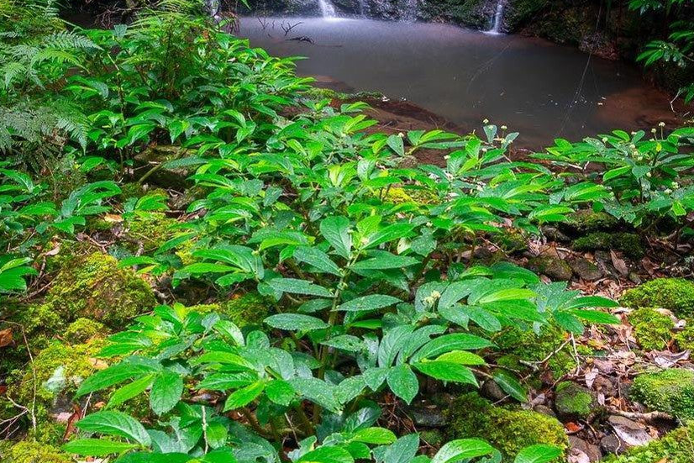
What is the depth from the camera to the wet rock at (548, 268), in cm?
197.3
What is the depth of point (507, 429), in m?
1.231
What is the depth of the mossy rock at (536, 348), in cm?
151.9
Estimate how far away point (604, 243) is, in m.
2.139
